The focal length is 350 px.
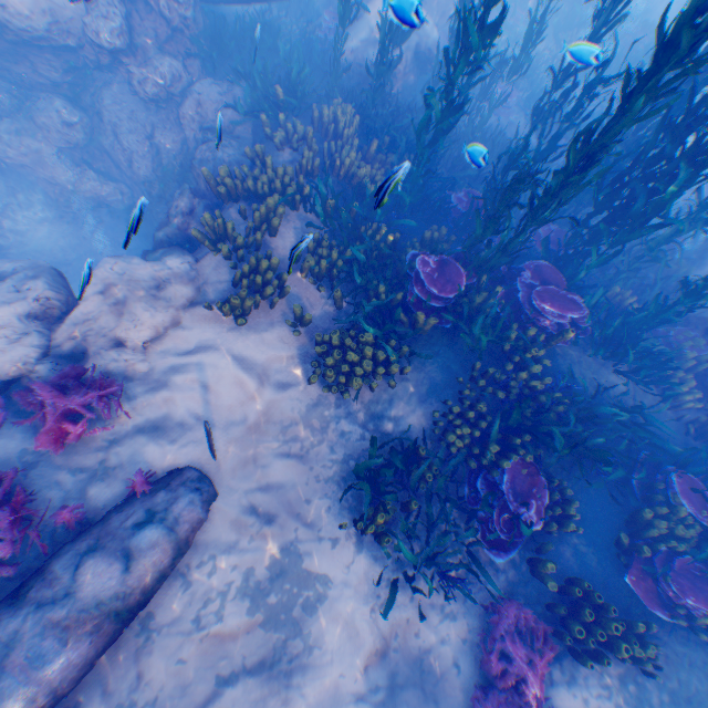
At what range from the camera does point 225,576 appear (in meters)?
5.14

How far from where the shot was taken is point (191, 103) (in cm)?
981

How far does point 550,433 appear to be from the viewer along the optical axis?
684 cm

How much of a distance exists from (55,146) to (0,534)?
12.1m

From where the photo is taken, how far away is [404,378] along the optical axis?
6.96m

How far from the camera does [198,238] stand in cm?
683

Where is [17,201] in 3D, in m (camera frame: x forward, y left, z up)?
(11.83, 11.26, 5.08)

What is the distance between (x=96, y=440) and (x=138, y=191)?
11.0 meters

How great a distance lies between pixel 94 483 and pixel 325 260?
5.32 metres

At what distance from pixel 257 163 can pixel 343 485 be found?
274 inches

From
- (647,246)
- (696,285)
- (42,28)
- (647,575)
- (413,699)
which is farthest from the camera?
(42,28)

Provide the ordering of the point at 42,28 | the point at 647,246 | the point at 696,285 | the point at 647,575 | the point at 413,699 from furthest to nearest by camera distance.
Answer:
the point at 42,28 > the point at 647,246 > the point at 696,285 > the point at 647,575 > the point at 413,699

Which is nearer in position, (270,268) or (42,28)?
(270,268)

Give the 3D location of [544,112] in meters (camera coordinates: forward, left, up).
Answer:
(8.11, -4.37, 5.54)

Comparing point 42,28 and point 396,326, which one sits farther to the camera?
point 42,28

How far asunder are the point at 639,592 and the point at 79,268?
19.9 m

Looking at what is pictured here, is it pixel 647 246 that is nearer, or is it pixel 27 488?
pixel 27 488

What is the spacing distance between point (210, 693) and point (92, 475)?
338cm

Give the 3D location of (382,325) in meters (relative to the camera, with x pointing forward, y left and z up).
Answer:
(7.19, -0.57, 0.57)

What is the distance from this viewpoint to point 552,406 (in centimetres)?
661

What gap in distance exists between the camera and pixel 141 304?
20.1 feet

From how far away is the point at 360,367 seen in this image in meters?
6.27

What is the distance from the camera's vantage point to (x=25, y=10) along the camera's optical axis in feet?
28.8
